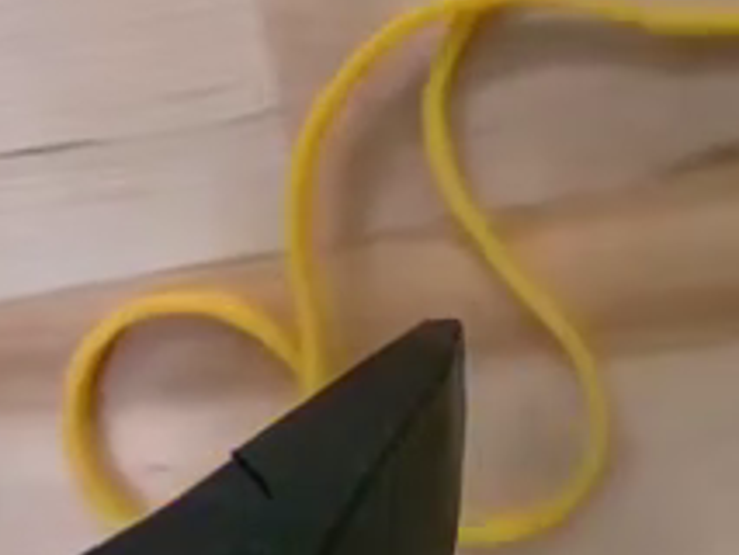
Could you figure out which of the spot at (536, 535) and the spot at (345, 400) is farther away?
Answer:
spot at (536, 535)
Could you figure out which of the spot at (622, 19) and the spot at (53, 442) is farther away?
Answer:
spot at (53, 442)
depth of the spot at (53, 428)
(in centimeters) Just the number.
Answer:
12.7
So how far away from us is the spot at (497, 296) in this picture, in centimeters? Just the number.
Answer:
11.3
